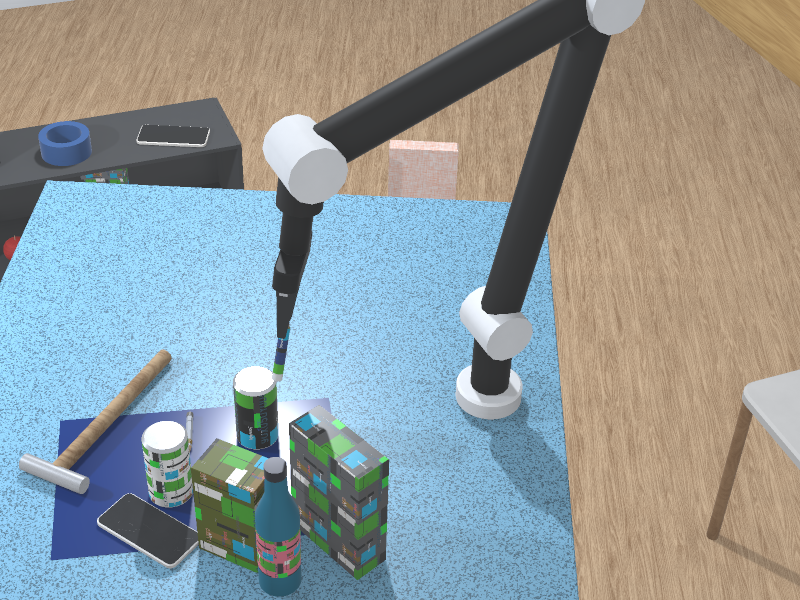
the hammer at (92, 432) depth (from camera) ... 7 feet
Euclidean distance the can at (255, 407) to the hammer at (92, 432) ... 1 foot
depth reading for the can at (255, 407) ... 6 feet
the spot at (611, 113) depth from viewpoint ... 15 feet
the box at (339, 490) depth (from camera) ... 6 feet
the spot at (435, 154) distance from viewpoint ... 11 feet
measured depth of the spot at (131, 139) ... 10 feet
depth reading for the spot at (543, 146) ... 6 feet
